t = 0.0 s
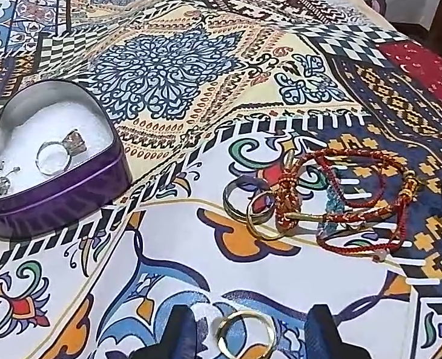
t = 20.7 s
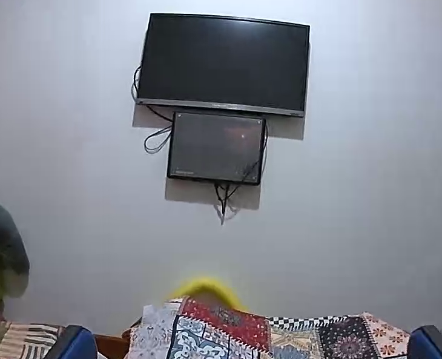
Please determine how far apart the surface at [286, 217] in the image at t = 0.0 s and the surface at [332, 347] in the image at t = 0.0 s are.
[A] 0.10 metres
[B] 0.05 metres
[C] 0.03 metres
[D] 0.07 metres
[D] 0.07 metres
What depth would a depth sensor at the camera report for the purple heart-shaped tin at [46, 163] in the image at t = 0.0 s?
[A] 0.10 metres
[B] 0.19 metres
[B] 0.19 metres
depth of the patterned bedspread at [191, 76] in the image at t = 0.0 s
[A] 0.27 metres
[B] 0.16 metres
[A] 0.27 metres
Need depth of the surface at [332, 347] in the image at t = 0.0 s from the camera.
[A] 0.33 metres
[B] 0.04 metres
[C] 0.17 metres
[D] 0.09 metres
[D] 0.09 metres
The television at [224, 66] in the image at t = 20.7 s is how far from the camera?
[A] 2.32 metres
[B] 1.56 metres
[B] 1.56 metres
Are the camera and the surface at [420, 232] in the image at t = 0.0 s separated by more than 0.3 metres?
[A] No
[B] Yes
[A] No
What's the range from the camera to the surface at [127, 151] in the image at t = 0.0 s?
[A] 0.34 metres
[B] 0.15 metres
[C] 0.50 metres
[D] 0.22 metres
[D] 0.22 metres
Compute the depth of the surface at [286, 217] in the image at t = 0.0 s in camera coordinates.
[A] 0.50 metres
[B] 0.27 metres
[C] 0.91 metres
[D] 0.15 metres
[D] 0.15 metres
